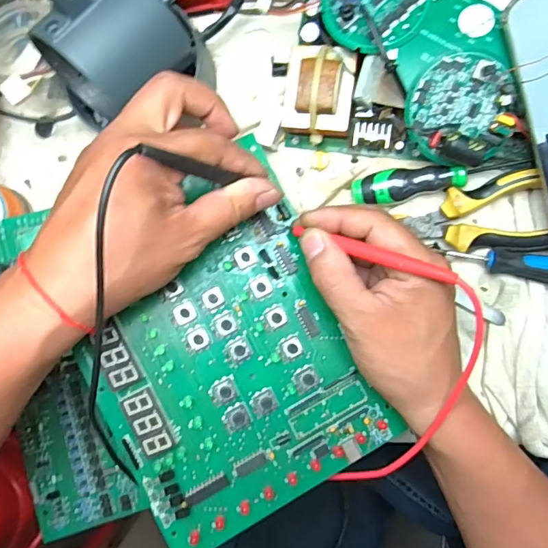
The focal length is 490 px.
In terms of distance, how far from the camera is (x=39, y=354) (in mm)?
235

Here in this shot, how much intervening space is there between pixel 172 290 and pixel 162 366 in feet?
0.153

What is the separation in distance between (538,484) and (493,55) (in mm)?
264

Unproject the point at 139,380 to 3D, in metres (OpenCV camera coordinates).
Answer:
(-0.081, 0.064, 0.299)

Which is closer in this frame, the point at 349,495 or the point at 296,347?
the point at 296,347

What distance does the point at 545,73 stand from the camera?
28.0 cm

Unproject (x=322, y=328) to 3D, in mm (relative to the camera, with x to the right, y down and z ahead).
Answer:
(32, 35, 315)

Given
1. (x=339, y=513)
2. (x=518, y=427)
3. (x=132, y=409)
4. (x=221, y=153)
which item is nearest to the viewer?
(x=221, y=153)

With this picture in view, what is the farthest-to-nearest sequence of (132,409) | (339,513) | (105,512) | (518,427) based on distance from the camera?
(339,513), (105,512), (518,427), (132,409)

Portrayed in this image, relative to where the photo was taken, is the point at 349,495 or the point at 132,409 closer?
the point at 132,409

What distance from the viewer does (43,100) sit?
399mm

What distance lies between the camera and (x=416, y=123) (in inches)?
12.26

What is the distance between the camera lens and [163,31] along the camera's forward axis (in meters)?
0.316

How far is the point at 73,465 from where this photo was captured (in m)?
0.354

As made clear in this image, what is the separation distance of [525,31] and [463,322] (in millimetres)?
188

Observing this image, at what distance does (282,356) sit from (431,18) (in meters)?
0.237

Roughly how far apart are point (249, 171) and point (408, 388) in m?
0.154

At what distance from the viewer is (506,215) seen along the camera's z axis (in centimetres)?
33.4

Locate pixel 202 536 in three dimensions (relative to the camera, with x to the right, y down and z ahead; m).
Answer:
(-0.042, 0.155, 0.295)

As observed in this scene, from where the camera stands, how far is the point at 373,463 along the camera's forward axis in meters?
0.311

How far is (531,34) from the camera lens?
0.281 meters

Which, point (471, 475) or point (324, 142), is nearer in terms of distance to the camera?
point (471, 475)

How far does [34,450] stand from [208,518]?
5.61 inches
